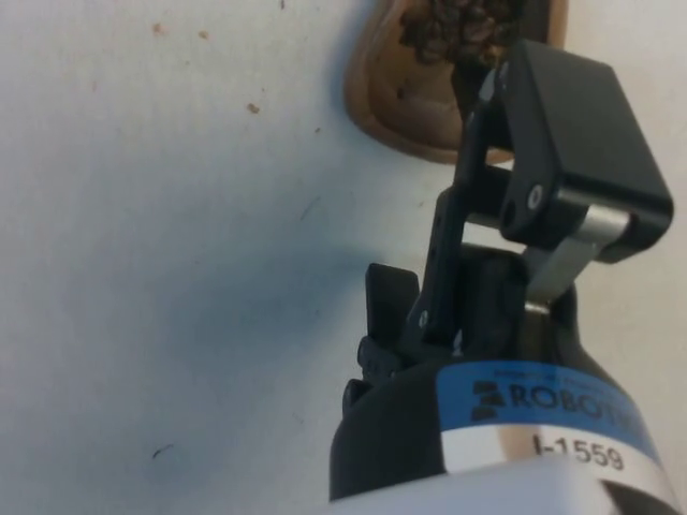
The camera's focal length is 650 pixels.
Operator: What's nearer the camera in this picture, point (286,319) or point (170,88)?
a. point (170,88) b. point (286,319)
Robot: a. point (170,88)
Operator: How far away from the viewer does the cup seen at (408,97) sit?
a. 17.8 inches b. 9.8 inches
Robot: b. 9.8 inches
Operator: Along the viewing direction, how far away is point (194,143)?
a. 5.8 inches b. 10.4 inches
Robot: b. 10.4 inches
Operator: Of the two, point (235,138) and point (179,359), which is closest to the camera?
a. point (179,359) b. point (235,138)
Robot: b. point (235,138)
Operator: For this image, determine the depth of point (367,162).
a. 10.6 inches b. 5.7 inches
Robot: a. 10.6 inches
